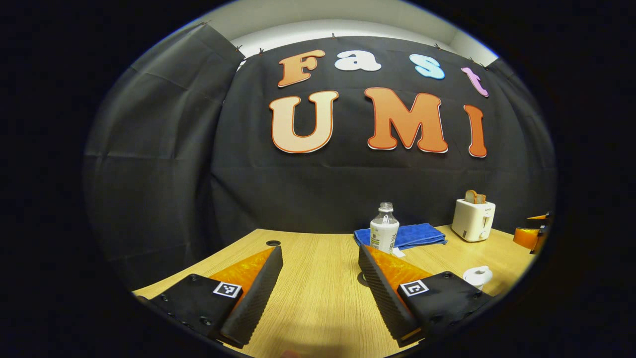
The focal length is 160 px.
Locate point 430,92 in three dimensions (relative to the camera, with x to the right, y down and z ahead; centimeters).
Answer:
(57.0, -51.9, 53.2)

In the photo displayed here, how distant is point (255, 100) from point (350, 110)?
0.542 m

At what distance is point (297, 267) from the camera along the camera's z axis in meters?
0.387

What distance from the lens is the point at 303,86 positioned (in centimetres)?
70.0

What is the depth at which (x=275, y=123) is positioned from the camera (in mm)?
720

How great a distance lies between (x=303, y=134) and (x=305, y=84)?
1.130 feet

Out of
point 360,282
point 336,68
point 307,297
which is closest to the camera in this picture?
point 307,297

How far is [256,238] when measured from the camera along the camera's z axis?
57.9cm

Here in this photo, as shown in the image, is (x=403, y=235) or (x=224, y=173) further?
(x=224, y=173)

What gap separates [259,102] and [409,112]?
77.9 centimetres

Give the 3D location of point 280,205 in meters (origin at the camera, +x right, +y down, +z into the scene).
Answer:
(-0.173, 0.125, 0.717)

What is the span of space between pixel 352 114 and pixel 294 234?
0.656 metres

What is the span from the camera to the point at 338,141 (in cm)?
65.6

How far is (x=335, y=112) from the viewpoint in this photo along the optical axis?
65.3cm

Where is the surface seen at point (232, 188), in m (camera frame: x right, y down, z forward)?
(-0.450, 0.041, 0.752)

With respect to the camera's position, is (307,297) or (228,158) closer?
(307,297)

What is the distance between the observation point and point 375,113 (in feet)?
1.996

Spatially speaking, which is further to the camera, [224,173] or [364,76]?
[224,173]

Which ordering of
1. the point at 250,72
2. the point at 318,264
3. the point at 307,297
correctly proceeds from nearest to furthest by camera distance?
1. the point at 307,297
2. the point at 318,264
3. the point at 250,72

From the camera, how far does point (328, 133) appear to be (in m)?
0.663

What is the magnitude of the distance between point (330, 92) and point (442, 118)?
1.882 feet

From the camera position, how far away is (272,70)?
76.0 cm

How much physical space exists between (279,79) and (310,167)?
646 millimetres
